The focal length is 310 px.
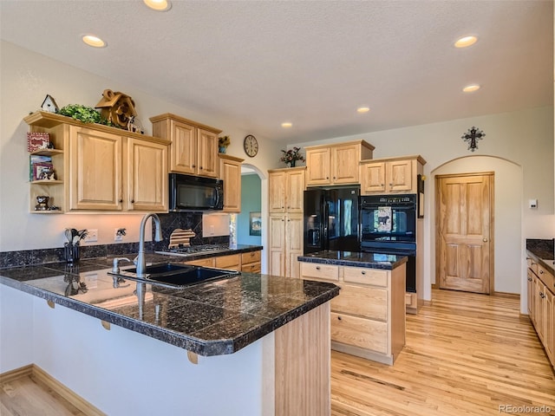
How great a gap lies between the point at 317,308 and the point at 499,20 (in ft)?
7.35

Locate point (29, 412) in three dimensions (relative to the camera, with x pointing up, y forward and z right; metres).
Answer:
(-1.34, 2.04, -1.62)

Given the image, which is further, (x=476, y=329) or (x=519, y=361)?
(x=476, y=329)

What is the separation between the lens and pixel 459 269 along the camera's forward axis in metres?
5.57

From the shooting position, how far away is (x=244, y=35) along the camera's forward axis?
228 centimetres

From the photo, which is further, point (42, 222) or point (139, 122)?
point (139, 122)

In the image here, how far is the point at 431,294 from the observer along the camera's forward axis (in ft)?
16.7

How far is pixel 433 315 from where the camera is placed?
13.6 ft

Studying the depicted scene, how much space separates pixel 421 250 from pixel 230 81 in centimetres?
345

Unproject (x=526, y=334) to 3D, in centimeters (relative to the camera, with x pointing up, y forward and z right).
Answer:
(-139, 343, 274)

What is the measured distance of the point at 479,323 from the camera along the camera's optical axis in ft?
12.5

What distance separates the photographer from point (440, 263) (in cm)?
572

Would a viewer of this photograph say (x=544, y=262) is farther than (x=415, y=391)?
Yes

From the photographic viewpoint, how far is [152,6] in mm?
1964

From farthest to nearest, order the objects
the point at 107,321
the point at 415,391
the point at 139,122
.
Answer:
the point at 139,122 > the point at 415,391 > the point at 107,321

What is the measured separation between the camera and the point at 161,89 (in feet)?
10.8

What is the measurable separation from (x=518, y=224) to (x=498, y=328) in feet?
7.47

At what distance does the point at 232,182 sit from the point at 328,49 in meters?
2.16

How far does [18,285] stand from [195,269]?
3.40 feet

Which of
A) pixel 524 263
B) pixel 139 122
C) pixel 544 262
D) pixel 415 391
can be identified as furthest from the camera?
pixel 524 263

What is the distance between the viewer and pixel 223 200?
3.93 m

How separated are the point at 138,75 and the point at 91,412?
2742 millimetres

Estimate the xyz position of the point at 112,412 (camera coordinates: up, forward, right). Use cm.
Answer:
(-125, 189, -100)
